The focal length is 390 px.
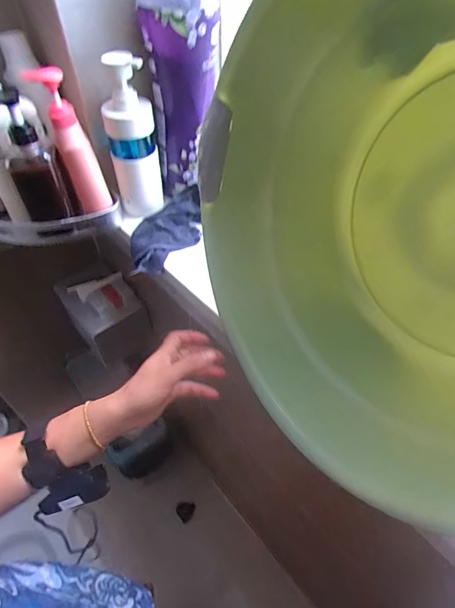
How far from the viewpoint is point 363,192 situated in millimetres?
519

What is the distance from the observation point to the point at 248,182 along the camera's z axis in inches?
19.43

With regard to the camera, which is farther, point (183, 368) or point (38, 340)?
point (38, 340)

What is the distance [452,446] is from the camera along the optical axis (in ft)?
1.130

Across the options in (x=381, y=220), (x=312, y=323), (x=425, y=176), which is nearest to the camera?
(x=425, y=176)

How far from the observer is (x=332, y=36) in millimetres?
360

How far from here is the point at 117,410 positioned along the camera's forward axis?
0.398 meters

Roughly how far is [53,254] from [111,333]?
29.1cm

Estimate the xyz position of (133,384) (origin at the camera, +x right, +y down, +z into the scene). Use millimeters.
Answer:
(-97, 83, 406)

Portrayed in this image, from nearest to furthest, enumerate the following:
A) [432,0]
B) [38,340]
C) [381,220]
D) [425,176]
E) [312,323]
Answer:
[432,0], [425,176], [381,220], [312,323], [38,340]

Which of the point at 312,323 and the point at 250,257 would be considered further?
the point at 312,323

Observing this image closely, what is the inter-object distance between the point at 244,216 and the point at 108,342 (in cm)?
63.2

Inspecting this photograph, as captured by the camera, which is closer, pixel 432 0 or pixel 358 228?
pixel 432 0

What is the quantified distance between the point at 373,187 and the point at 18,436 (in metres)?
0.501

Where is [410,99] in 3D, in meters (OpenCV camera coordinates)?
(0.198, -0.222, 0.426)

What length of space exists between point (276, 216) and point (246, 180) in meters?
0.087

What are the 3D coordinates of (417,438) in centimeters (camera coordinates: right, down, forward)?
(17.9, 12.6, 36.9)

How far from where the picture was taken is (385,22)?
0.358 meters

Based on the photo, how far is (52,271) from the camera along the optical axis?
2.721ft

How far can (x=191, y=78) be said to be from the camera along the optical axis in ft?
1.894

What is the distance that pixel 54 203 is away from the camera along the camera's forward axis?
2.081 feet

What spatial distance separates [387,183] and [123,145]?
388 millimetres

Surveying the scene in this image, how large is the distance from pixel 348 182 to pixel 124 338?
71.2cm
